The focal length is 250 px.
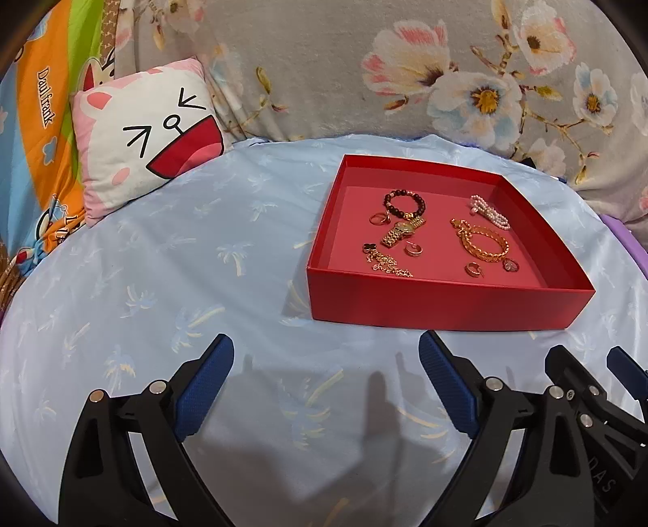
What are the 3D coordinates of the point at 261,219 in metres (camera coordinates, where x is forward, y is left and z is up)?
(0.288, 0.075, 0.052)

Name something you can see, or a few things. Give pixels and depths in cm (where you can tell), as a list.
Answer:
- gold necklace [387,262]
- dark bead bracelet [404,203]
- gold watch [403,231]: 24.5 cm
- gold chain bracelet [484,243]
- red box [442,302]: 14.4 cm
- floral grey blanket [405,69]: 36.2 cm

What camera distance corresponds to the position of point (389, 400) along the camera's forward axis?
128 mm

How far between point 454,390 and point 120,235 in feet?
1.380

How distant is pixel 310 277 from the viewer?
0.149m

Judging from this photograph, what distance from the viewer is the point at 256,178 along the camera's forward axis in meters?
0.376

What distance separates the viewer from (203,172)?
422mm

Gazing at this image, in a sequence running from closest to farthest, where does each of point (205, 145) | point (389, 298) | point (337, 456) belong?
point (337, 456), point (389, 298), point (205, 145)

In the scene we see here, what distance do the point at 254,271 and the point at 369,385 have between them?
139mm

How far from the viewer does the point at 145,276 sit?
0.214 meters

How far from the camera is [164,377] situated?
0.135m

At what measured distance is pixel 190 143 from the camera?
0.416 metres

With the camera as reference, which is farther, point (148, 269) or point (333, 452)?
point (148, 269)

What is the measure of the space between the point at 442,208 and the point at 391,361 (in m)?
0.233

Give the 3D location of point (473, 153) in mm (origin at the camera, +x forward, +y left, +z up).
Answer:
(385, -288, 212)

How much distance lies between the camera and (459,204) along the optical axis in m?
0.309

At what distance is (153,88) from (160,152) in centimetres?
16.4

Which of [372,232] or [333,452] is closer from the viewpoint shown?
[333,452]
